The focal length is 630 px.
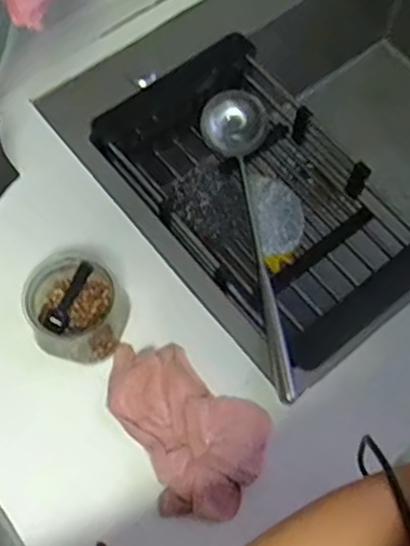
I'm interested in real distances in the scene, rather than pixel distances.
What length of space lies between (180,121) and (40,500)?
0.481 m

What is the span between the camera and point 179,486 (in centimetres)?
57.4

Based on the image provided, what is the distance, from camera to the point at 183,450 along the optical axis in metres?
0.583

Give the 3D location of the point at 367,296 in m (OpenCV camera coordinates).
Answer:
(0.190, 0.027, 0.734)

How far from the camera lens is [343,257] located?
0.782 metres

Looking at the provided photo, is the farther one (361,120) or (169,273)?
(361,120)

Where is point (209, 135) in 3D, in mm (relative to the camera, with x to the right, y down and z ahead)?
(6, -181, 833)

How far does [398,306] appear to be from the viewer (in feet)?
2.300

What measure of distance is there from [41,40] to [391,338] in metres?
0.520

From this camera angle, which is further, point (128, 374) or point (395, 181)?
point (395, 181)

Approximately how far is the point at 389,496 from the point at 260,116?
0.572m

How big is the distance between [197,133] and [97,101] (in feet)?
0.451

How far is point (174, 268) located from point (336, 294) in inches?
8.21

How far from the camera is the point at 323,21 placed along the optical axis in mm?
1183

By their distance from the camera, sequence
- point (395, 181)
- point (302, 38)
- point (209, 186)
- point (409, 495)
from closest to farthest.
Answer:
point (409, 495) < point (209, 186) < point (395, 181) < point (302, 38)

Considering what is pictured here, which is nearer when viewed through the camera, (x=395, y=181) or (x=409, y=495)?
(x=409, y=495)

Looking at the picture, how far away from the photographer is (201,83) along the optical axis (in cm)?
79.7

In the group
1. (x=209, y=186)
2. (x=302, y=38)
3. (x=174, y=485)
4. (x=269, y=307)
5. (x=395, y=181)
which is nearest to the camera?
(x=174, y=485)

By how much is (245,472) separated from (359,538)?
0.659 feet

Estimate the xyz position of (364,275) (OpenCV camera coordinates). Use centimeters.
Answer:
(19.2, 0.3, 75.9)

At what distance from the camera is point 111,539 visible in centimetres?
56.9

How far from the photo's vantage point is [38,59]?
732 mm

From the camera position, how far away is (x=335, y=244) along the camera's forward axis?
2.601ft
